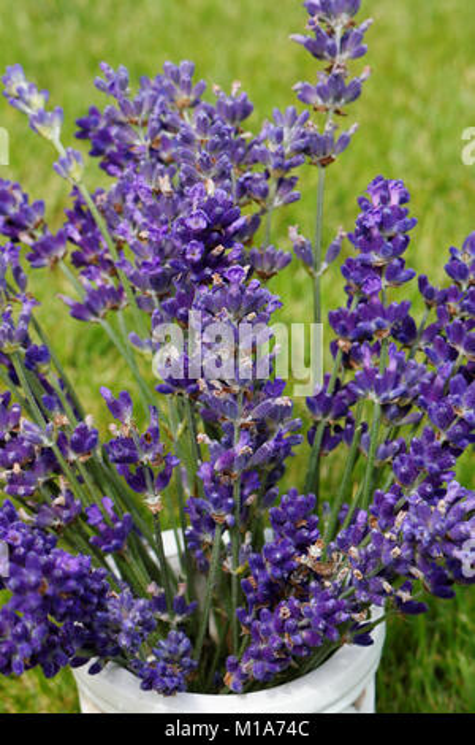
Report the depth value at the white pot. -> approximately 0.416 metres
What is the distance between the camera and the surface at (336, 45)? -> approximately 0.414 metres
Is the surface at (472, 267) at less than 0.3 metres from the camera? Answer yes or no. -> no
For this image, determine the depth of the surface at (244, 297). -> approximately 0.358 metres
